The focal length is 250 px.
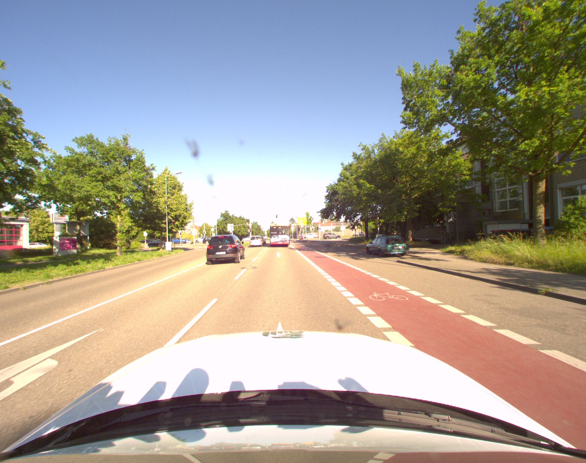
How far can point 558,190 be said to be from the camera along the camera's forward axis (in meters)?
19.5

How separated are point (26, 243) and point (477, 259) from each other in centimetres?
4699

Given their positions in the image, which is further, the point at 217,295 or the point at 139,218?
the point at 139,218

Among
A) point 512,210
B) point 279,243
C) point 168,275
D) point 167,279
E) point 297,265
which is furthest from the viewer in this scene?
point 279,243

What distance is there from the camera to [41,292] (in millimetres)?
8017

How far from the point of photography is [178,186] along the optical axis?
28.7m

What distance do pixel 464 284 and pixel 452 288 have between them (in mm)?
814

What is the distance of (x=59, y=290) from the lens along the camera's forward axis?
832 cm

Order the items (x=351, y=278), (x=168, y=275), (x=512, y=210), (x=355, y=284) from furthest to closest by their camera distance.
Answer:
1. (x=512, y=210)
2. (x=168, y=275)
3. (x=351, y=278)
4. (x=355, y=284)

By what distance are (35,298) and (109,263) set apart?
8935 millimetres

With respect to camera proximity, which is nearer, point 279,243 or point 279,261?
point 279,261

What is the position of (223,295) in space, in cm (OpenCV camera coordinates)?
(-184, 164, 650)

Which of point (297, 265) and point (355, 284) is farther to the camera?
point (297, 265)

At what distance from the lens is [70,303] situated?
20.3 feet

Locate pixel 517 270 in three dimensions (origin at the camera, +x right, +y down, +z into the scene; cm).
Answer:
(798, 139, 954)

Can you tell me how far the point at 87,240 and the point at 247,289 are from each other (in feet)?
119

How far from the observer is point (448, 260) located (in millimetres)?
13484

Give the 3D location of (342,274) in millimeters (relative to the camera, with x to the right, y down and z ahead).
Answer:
(1861, 1644, 9876)

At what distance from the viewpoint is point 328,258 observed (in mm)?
16780

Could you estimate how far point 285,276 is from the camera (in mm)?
9500

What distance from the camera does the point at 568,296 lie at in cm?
620

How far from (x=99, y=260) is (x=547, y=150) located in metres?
24.9

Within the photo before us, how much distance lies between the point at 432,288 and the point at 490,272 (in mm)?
3792
